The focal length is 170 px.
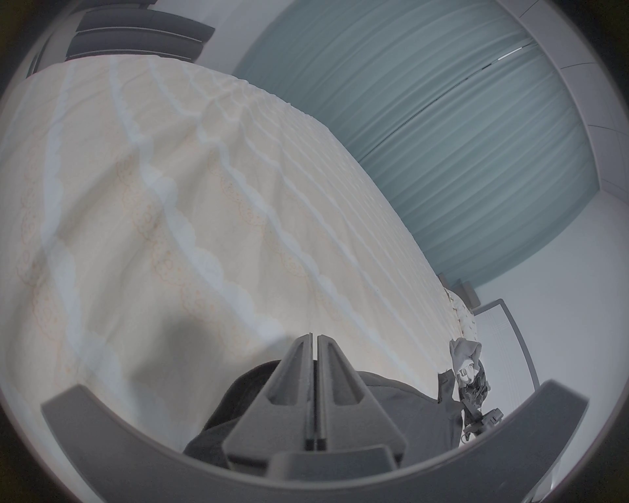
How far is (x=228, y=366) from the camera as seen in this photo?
0.250 ft

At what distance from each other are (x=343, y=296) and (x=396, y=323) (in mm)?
134

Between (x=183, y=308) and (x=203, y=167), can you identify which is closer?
(x=183, y=308)

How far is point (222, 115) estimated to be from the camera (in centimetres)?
18.6

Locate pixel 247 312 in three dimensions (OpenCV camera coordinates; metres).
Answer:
(-0.042, 0.039, 0.101)

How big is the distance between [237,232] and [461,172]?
5.473 ft

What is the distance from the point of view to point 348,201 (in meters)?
0.350

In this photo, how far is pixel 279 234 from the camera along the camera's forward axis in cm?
15.6

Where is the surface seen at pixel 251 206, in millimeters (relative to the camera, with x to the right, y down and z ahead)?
(-57, -42, 147)

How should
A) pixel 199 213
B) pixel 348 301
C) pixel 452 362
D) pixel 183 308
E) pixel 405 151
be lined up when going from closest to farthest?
pixel 183 308
pixel 199 213
pixel 348 301
pixel 452 362
pixel 405 151

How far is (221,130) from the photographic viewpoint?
0.166m

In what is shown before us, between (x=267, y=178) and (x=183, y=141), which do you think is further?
(x=267, y=178)

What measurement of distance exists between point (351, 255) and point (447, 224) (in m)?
1.529

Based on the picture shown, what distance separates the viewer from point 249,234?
0.131m

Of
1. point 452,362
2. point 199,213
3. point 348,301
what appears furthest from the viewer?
point 452,362

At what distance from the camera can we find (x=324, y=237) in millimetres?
211

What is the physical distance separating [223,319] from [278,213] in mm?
115

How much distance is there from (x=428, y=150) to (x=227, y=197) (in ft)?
5.069

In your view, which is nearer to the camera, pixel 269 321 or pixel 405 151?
pixel 269 321

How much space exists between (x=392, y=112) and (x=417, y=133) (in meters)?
0.257

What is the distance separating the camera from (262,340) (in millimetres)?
98

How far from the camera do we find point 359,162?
1.293 m

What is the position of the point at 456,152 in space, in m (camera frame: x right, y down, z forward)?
(1.139, -0.793, 0.965)
